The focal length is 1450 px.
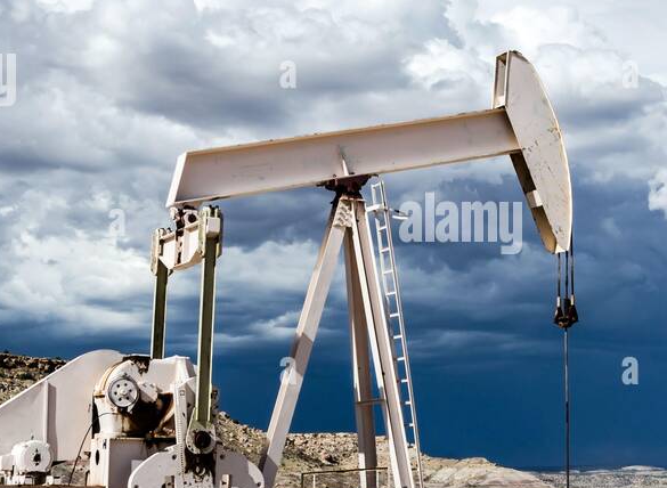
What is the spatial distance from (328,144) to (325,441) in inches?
2415

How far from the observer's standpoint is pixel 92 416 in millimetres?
17920

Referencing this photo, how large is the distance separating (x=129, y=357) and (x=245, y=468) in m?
1.99

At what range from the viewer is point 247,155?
17355 millimetres

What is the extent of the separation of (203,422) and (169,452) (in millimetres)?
560

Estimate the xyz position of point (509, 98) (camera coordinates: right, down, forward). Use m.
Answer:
(2.19, -1.82, 18.08)

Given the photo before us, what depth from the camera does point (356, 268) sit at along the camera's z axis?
18.4 meters

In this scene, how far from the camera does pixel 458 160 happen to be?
18133 mm

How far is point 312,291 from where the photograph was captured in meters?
18.1

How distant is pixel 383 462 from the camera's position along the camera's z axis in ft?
62.7

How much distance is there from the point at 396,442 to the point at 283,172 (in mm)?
3553

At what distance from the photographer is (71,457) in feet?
59.1

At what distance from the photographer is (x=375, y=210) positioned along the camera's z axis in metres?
18.1

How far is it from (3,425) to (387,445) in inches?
181

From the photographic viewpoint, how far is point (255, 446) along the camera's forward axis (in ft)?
215

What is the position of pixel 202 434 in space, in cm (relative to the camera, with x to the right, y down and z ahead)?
(-149, 218, 1671)

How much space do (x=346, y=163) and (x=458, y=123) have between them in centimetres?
150

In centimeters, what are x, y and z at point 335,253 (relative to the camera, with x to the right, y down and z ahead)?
(3, 12, 1824)
